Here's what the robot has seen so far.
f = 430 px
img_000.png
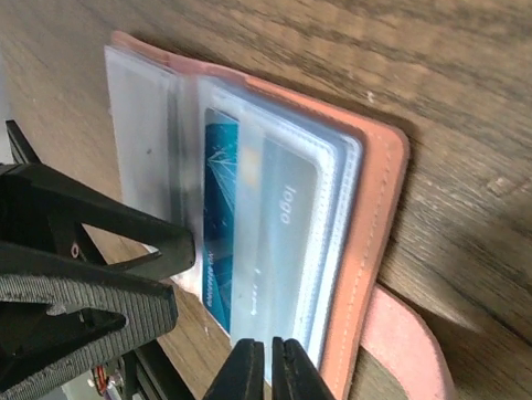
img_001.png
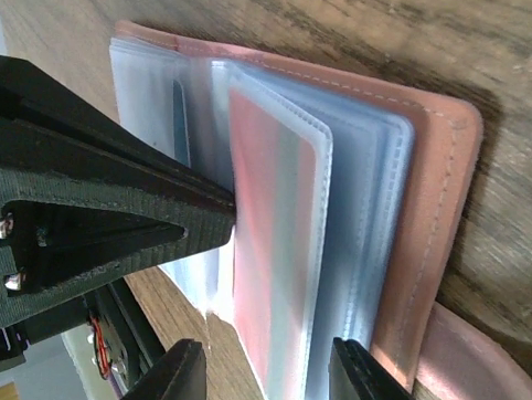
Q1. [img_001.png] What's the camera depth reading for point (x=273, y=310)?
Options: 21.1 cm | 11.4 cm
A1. 11.4 cm

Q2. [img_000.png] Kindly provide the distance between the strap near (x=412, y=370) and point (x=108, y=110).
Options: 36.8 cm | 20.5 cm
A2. 20.5 cm

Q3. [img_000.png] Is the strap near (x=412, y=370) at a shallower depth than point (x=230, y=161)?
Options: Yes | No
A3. Yes

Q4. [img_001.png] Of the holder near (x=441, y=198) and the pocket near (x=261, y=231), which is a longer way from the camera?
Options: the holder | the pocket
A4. the pocket

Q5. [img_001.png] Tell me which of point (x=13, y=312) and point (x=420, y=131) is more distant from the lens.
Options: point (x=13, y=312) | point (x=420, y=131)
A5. point (x=13, y=312)

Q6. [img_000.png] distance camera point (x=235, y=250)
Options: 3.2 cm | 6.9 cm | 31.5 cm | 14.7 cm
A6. 14.7 cm

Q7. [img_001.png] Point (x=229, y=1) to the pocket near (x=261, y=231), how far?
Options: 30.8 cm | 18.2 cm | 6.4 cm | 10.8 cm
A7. 6.4 cm

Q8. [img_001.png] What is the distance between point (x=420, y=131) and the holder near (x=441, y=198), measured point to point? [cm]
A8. 1.3 cm.

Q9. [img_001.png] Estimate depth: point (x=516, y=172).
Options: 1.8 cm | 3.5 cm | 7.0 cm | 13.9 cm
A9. 7.0 cm

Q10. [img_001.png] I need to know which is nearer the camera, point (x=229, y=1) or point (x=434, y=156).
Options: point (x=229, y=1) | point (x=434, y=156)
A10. point (x=434, y=156)

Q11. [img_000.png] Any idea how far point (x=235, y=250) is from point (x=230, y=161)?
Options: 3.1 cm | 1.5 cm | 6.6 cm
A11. 3.1 cm

